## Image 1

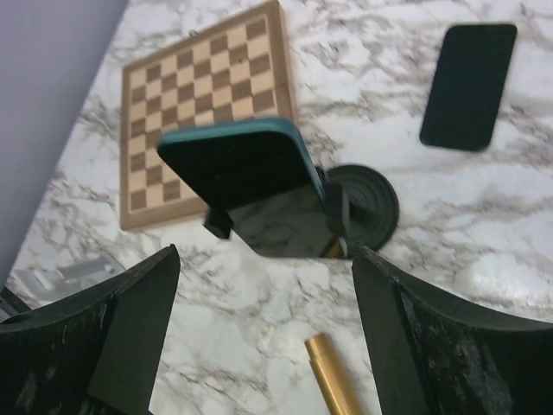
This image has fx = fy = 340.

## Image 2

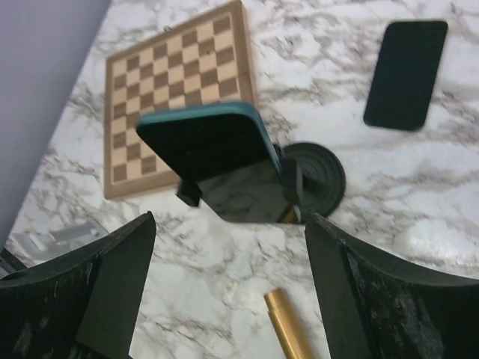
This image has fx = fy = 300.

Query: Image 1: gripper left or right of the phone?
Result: left
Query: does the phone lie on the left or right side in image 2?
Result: right
